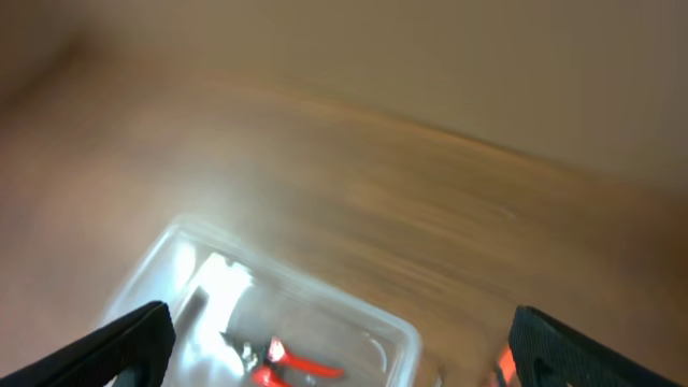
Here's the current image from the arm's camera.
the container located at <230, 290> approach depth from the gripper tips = 30.4 centimetres
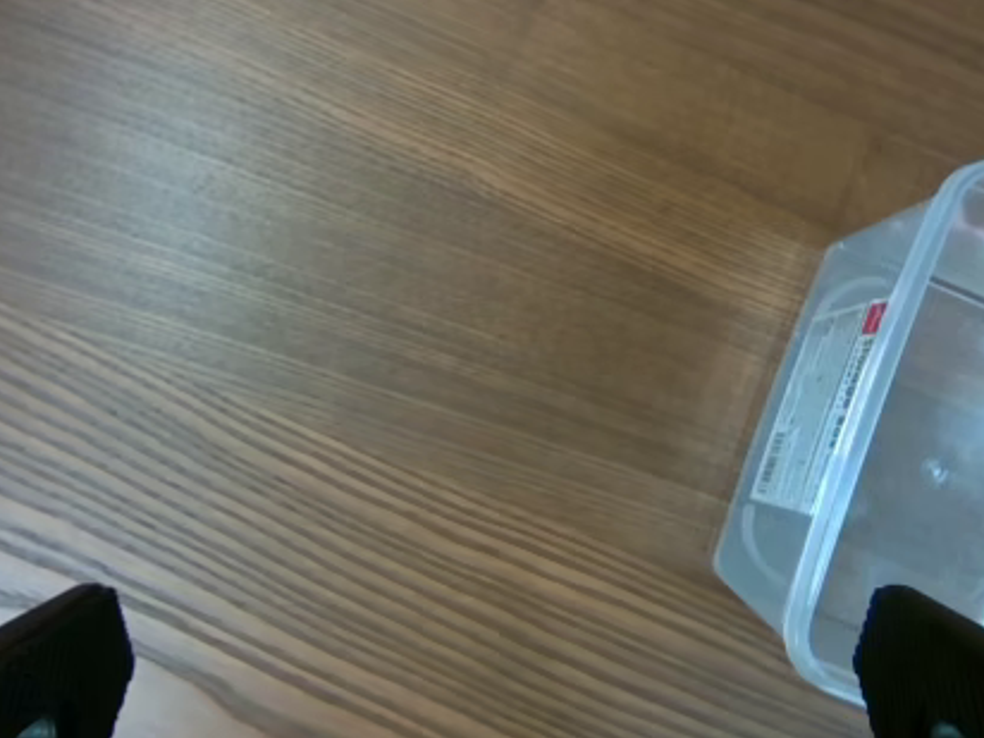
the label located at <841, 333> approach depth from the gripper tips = 18.2 centimetres
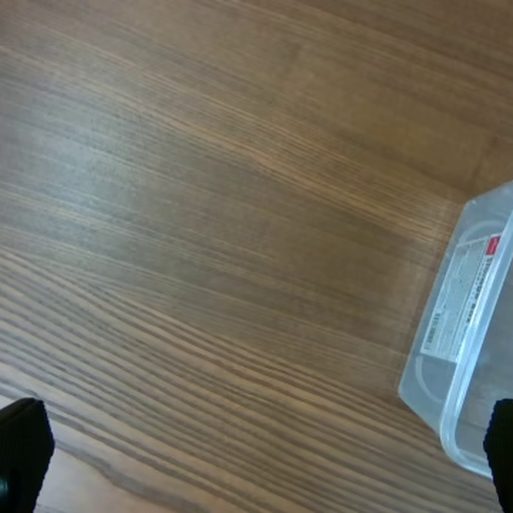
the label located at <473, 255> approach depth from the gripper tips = 18.1 centimetres
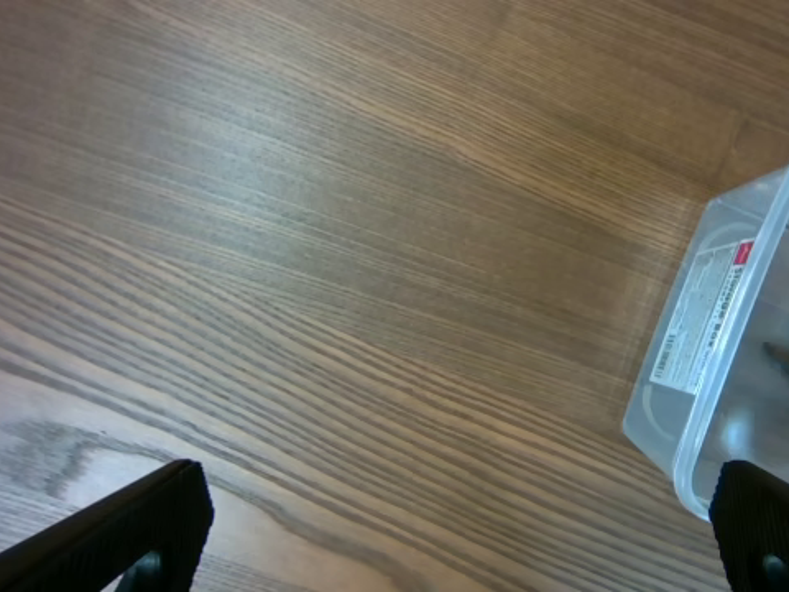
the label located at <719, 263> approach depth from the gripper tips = 17.4 centimetres
